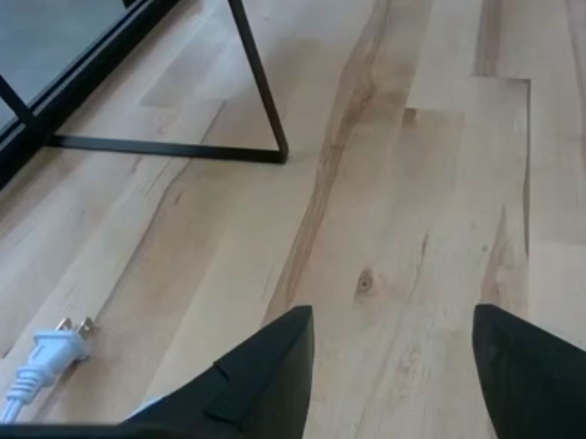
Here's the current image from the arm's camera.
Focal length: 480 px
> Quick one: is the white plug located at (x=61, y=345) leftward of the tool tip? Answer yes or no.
Yes
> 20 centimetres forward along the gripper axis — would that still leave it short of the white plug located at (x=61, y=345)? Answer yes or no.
No
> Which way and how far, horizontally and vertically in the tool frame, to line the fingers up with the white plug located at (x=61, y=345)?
Left by 15.3 centimetres, down by 7.4 centimetres
